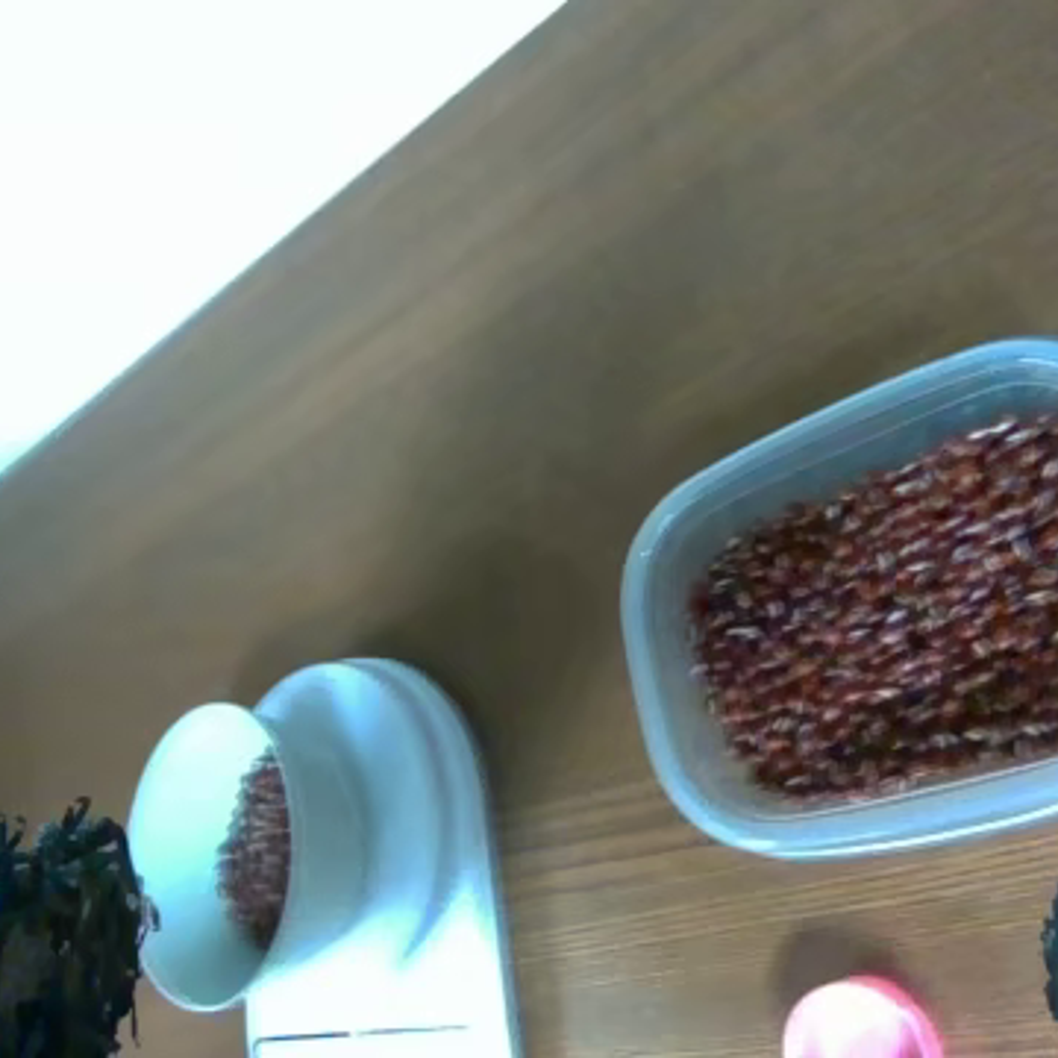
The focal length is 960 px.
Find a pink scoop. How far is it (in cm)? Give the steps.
Location: (859, 1018)
Edges: (789, 1016), (927, 1016)
Size in the image = 927 - 789 = 138 px
Actual size ≈ 4.4 cm
Depth = focal length · actual size / size in the image = 960 · 4.4 / 138 = 30.6 cm
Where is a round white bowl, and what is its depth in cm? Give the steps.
Location: (207, 965)
Edges: (232, 708), (260, 976)
Size in the image = √((260 - 232)² + (976 - 708)²) = 269 px
Actual size ≈ 11.3 cm
Depth = focal length · actual size / size in the image = 960 · 11.3 / 269 = 40.3 cm
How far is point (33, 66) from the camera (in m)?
0.469
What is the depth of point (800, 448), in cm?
28.6
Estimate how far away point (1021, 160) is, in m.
0.332
